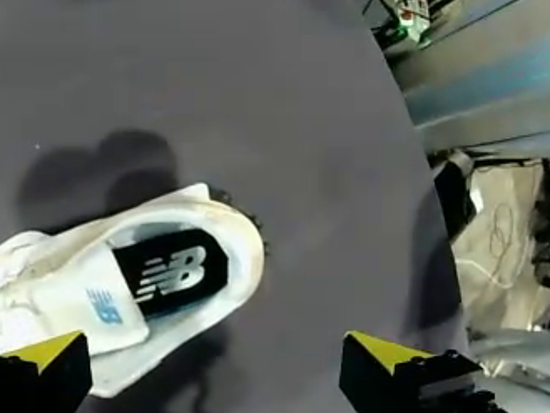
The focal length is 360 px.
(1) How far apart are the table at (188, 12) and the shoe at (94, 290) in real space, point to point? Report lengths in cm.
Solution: About 26.0 centimeters.
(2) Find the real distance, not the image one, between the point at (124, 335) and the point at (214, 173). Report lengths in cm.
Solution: About 16.0 centimeters.
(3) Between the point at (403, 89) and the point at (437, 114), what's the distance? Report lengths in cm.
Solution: About 10.8 centimeters.
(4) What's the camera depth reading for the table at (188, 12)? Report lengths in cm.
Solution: About 29.0 centimeters.
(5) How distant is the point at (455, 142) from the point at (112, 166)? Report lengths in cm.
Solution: About 70.3 centimeters.
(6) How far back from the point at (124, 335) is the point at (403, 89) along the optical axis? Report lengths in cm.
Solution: About 53.9 centimeters.
